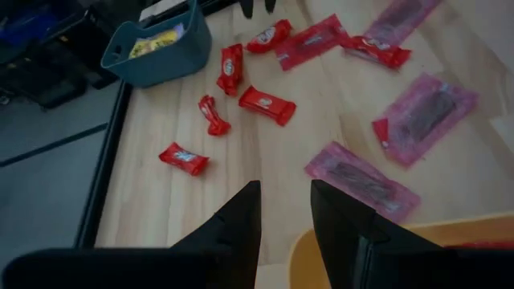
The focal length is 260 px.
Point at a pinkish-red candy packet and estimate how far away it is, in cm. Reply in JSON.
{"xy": [405, 13], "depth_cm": 37.1}
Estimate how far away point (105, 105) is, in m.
2.20
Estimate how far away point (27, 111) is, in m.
2.73
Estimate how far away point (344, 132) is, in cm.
32.0
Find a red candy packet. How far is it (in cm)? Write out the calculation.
Pixel: (336, 167)
Endpoints: (317, 155), (408, 214)
Apparent size = √((408 - 317)² + (214 - 155)²) = 108 px
Physical size ≈ 11.4 cm
Depth = focal length × physical size / apparent size = 260 × 11.4 / 108 = 27.4 cm
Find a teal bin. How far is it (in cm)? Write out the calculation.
Pixel: (173, 61)
Endpoints: (103, 67), (208, 30)
Apparent size = √((208 - 103)² + (67 - 30)²) = 111 px
Physical size ≈ 20.8 cm
Depth = focal length × physical size / apparent size = 260 × 20.8 / 111 = 48.7 cm
